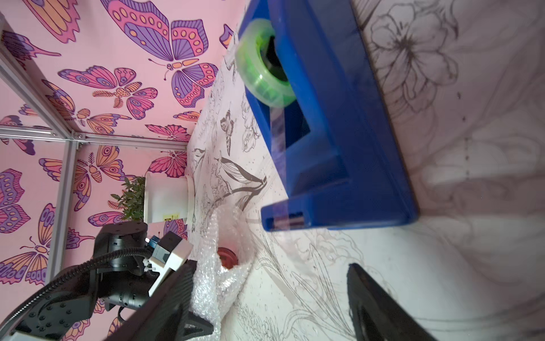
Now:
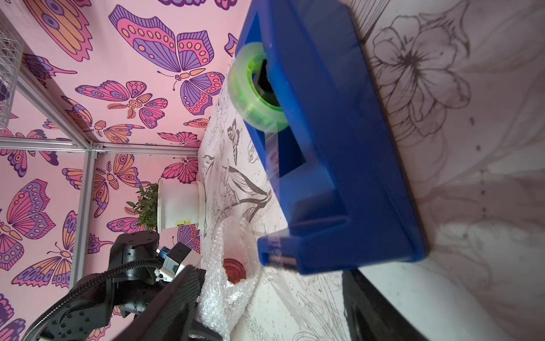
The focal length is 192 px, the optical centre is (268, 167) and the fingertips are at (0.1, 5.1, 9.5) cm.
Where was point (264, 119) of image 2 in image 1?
[270, 92]
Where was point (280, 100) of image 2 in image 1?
[288, 73]
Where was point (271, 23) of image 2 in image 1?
[281, 0]
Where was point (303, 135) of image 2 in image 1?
[309, 105]
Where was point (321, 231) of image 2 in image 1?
[326, 190]
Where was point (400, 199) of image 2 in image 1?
[395, 167]
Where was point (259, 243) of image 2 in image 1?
[263, 211]
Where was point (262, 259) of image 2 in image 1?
[266, 227]
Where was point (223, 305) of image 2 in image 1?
[216, 291]
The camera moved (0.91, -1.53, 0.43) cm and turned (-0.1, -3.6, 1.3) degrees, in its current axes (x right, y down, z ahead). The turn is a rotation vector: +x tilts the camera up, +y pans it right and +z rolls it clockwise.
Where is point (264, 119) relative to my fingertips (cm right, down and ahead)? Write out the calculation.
Same point in image 1: (270, 92)
Lens distortion: small
Without the rotation = (270, 92) rotated by (0.1, 3.6, -1.3) degrees = (280, 91)
Disparity in y = 91 - 119 = -28 px
Pixels from centre = 91 - 167 = -76 px
Depth = (focal length * move down - pixels from centre * move ahead) / disparity = (192 * (-1.53) - (-76) * 0.43) / (-28) = (-293.76 - (-32.68)) / (-28) = -261.08 / (-28) = 9.3 cm
Right of the camera = (x - centre x) * depth / focal length = (264 - 268) * 9.3 / 192 = -0.2 cm
Down from the camera = (y - centre y) * depth / focal length = (119 - 167) * 9.3 / 192 = -2.3 cm
Offset = (right, down, depth) - fingertips = (-0.2, -2.3, 9.3) - (0.1, 5.1, 9.5) = (-0.3, -7.4, -0.2) cm
Would the fingertips close on that exact spot? no
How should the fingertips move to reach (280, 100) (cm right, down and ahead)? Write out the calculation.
Same point in image 1: (288, 73)
Lens distortion: small, but non-square pixels can throw off triangulation
Estimated depth ≈ 9.2 cm
Right of the camera ≈ 0.6 cm
Down from the camera ≈ -3.0 cm
Offset = (right, down, depth) - fingertips = (0.6, -3.0, 9.2) - (0.1, 5.1, 9.5) = (0.5, -8.1, -0.3) cm
Would the fingertips close on that exact spot? no
